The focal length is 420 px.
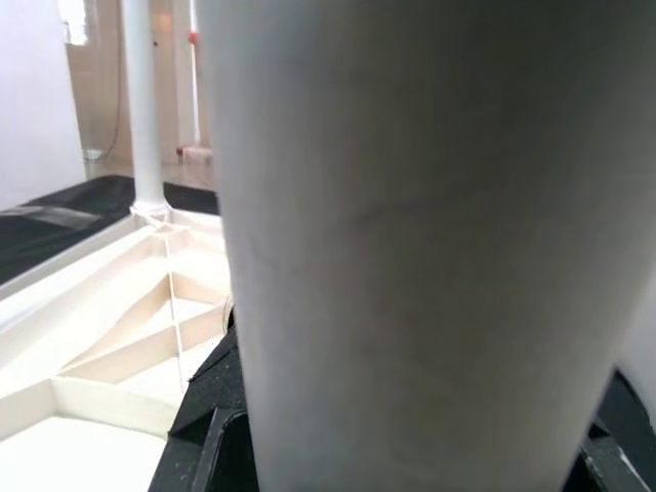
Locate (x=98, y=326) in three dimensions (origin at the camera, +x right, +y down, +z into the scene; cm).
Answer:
(-20.8, 7.8, 37.5)

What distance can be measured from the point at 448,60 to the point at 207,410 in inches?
2.36

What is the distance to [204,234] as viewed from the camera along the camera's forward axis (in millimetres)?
561

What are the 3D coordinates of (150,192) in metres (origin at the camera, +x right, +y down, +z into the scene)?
(-0.249, -0.069, 0.581)

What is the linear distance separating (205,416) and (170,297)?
1.197 ft

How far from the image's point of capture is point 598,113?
0.04m

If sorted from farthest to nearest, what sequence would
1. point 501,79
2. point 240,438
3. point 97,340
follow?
point 97,340
point 240,438
point 501,79

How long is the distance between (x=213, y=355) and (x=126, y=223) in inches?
21.08

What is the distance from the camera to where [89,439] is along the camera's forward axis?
10.65 inches

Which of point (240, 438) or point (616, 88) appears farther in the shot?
point (240, 438)

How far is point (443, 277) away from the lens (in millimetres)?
47

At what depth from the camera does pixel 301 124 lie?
0.147ft

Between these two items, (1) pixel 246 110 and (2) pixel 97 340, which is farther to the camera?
(2) pixel 97 340

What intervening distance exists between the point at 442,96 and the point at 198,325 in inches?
14.06

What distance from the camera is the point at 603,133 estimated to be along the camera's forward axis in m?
0.04

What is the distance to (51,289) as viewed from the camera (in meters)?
0.39

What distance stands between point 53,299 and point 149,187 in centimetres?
23.6

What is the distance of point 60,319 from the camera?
0.38 meters

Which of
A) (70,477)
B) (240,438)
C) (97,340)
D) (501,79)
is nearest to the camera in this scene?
(501,79)

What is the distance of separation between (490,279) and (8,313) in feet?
1.38

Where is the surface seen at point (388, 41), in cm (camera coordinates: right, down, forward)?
(0.6, -1.9, 4.0)

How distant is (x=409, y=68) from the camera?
41 millimetres
